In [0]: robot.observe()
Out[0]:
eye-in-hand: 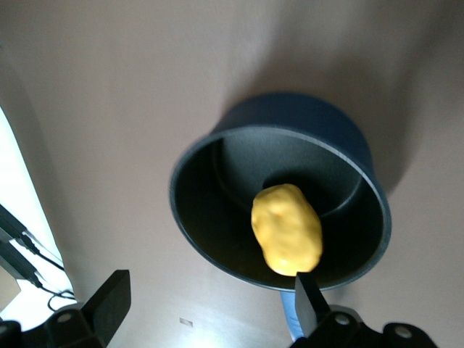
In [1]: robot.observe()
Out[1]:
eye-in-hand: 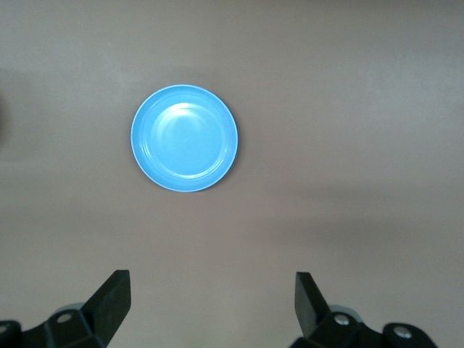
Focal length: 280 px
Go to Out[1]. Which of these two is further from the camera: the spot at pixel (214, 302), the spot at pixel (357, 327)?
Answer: the spot at pixel (214, 302)
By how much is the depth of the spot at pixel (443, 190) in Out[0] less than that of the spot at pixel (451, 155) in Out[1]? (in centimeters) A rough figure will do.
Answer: 31 centimeters
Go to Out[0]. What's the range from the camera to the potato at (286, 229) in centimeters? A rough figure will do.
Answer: 24 centimeters
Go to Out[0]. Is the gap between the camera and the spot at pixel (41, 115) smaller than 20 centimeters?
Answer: no
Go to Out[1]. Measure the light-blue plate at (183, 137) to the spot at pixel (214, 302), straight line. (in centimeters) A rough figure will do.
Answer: 36 centimeters
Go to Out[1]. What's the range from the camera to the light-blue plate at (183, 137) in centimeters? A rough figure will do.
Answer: 54 centimeters
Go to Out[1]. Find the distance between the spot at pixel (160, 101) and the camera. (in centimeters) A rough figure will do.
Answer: 52 centimeters
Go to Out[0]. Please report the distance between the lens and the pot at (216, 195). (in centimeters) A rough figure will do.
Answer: 30 centimeters
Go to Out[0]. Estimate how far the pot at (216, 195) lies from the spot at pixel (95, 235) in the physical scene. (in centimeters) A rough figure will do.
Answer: 30 centimeters
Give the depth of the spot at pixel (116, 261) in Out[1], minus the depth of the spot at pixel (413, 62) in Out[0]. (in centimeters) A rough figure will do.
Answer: 39 centimeters
